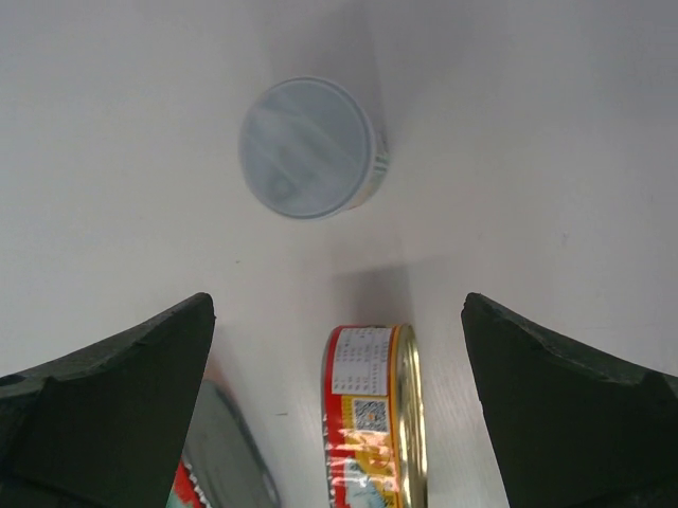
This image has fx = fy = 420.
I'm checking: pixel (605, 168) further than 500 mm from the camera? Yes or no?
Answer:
No.
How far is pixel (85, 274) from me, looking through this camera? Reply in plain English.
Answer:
Pixel (85, 274) has a depth from the camera of 323 mm.
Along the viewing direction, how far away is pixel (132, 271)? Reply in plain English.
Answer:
The camera is separated from pixel (132, 271) by 312 mm.
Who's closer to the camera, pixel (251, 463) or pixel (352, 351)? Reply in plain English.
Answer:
Checking pixel (251, 463) against pixel (352, 351), the one with less depth is pixel (352, 351).
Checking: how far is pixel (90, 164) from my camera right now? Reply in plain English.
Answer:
Looking through the camera, pixel (90, 164) is about 307 mm away.
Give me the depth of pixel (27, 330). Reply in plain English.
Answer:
The distance from the camera to pixel (27, 330) is 346 mm.
